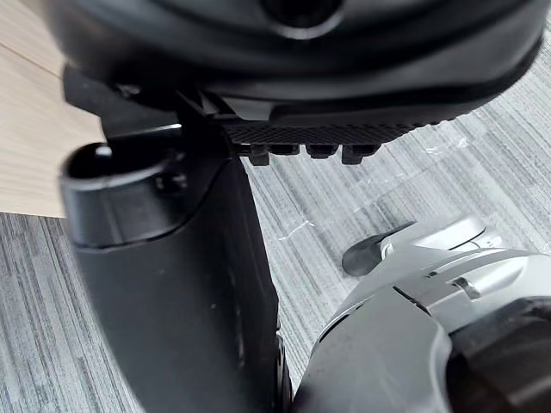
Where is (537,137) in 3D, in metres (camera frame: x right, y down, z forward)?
(0.535, -0.157, 0.529)

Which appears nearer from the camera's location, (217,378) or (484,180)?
(217,378)

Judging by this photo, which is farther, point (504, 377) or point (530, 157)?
point (530, 157)

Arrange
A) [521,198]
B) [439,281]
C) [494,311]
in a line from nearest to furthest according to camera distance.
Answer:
[494,311] → [439,281] → [521,198]

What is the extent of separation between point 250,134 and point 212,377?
2.55 inches

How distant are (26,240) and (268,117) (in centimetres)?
115.0

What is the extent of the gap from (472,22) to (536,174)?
687 millimetres

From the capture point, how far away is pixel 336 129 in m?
0.07

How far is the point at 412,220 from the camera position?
1.851 ft

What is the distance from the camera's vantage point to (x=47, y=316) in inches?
30.74

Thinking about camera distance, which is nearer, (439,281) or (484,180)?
(439,281)

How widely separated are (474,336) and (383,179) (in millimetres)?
551

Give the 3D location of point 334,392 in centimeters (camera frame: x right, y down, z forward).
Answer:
(1.6, 5.4, 7.7)

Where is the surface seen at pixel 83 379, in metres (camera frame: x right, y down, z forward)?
(-0.553, 0.472, 0.722)

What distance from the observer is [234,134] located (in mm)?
76

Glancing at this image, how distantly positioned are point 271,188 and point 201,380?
23.76 inches

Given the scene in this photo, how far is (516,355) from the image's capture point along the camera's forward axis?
6.7 cm

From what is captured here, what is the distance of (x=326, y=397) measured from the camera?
7.6cm

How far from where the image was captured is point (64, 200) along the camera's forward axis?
0.05 m

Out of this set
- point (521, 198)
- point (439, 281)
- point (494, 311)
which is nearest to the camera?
point (494, 311)

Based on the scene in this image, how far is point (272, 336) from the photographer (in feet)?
0.26

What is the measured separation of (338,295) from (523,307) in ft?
1.72

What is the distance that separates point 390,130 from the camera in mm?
72
